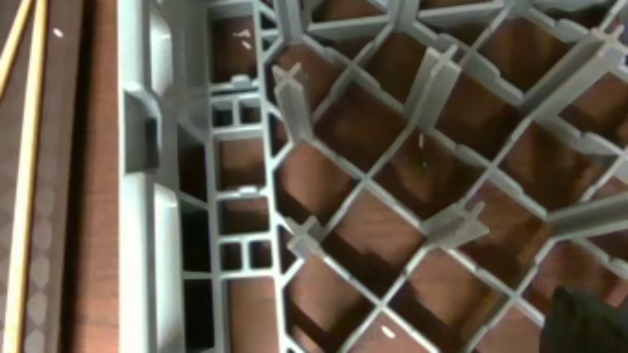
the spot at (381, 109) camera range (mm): 295
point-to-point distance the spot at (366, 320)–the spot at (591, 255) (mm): 101
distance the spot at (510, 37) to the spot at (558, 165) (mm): 64
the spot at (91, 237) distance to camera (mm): 293
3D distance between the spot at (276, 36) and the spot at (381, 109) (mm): 63
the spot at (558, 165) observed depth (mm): 288
